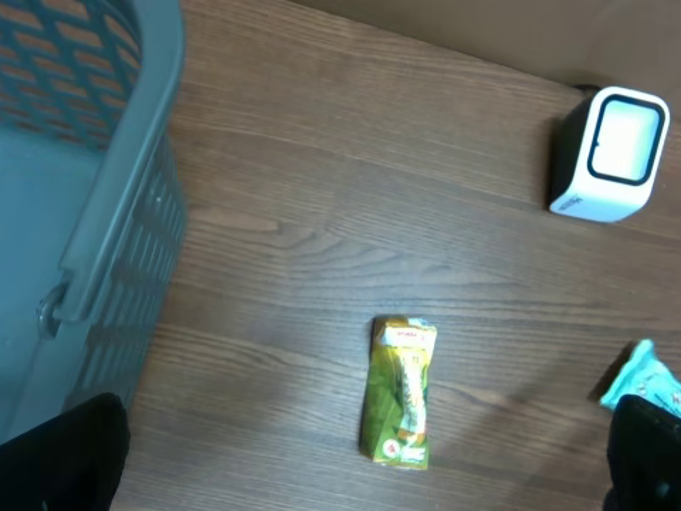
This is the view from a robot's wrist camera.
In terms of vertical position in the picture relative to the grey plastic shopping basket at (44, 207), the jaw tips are further down.
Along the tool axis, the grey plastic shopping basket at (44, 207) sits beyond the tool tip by 32.9 cm.
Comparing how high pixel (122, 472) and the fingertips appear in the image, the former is lower.
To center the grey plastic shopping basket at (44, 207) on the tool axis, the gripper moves 29.3 cm left and 7.4 cm down.
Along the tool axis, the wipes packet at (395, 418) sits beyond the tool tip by 24.1 cm.
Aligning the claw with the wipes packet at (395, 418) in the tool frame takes 3.2 cm right and 24.4 cm down.
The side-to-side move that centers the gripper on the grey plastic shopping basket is 29.3 cm left.
